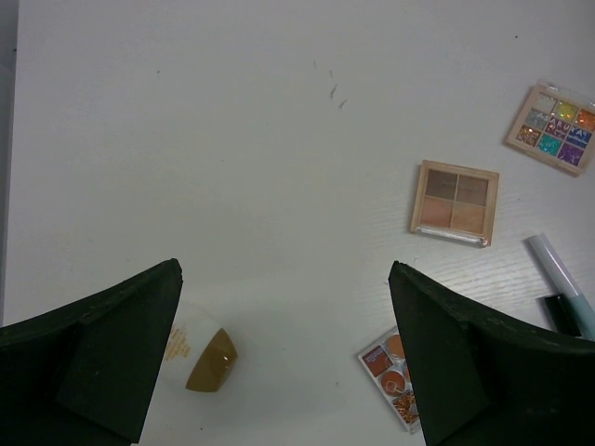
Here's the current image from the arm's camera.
Tell which is farther away: the brown cap at x=215, y=362 or pixel x=473, y=416.
It would be the brown cap at x=215, y=362.
Tell which is farther away: pixel x=39, y=356 or the palettes at x=390, y=371.
It would be the palettes at x=390, y=371.
Tell which is farther away: the silver-blue stick at x=562, y=274 or pixel x=498, y=93.
It would be pixel x=498, y=93.
Say how far pixel x=253, y=177 is from the brown cap at x=215, y=362. Use inches.
Looks like 6.7 in.
Give me the direct distance from pixel x=498, y=93 to the silver-blue stick at x=562, y=274. Use inches.
The distance is about 7.0 in.
What is the distance between the camera and pixel x=551, y=18, in inches?
14.2 in or so.
From the camera, how far is pixel x=253, y=177, in inches?
Around 13.9 in.
